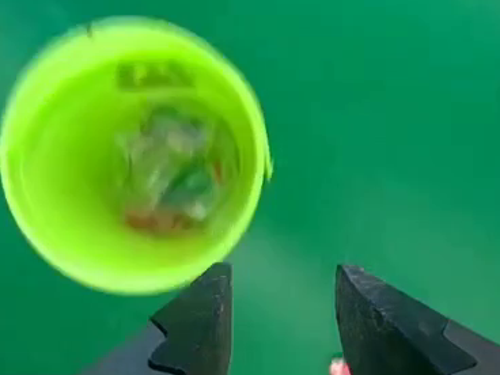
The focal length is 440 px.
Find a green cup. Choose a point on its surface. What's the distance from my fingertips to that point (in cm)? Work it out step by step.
Where the fingertips would meet: pixel (295, 288), depth: about 10.9 cm
Green cup: pixel (127, 65), depth: about 27.8 cm
Forward = object depth - fingertip depth = 27.8 - 10.9 = 16.9 cm
Right of the fingertips: about -9.0 cm
Down from the fingertips: about -11.2 cm
Distance = sqrt(forward^2 + right^2 + down^2) = sqrt(16.9^2 + (-9.0)^2 + (-11.2)^2) = 22.2 cm
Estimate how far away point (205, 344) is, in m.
0.072
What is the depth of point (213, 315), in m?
0.078
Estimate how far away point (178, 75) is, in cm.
29.7
